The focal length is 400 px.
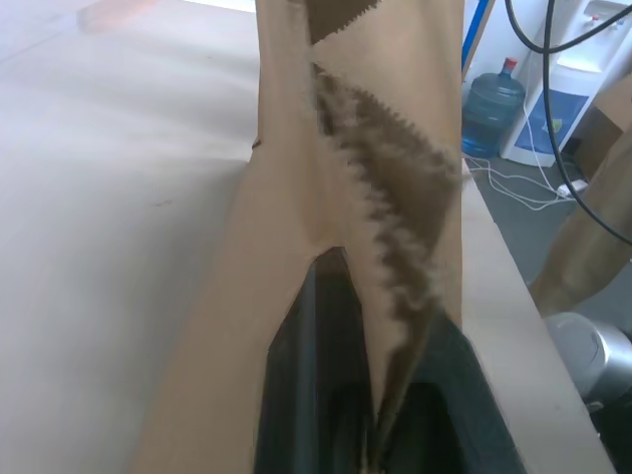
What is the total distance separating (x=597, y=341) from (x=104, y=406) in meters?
0.39

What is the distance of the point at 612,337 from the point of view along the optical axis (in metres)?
0.35

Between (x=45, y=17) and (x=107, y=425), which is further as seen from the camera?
(x=45, y=17)

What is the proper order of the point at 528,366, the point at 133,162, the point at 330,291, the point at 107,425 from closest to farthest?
the point at 330,291 < the point at 107,425 < the point at 528,366 < the point at 133,162

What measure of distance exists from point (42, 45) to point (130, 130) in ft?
0.60

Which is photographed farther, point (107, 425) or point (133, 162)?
point (133, 162)

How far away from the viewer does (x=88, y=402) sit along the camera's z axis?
135mm

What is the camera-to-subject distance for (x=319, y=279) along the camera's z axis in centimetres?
7.2

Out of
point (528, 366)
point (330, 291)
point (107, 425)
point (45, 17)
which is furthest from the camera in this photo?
point (45, 17)

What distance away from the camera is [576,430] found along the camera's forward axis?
15.8 cm

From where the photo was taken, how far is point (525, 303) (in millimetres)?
210

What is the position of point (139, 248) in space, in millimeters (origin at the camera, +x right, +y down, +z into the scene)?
(-85, 5, 192)

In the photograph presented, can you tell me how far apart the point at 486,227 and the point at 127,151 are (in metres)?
0.24

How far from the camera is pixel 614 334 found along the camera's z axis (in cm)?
35.7

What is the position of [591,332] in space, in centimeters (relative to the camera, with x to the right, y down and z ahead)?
(25.4, 8.8, 36.0)

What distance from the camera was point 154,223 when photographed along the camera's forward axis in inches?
8.10

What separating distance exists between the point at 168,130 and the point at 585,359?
1.303ft

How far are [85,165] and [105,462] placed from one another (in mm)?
175

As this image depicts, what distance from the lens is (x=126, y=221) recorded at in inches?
8.05

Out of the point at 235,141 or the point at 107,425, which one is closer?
the point at 107,425

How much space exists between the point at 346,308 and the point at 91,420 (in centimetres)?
11.3

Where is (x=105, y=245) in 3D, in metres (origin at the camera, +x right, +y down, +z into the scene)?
(-0.102, 0.004, 0.191)

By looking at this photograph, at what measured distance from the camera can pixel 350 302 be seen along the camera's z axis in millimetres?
68
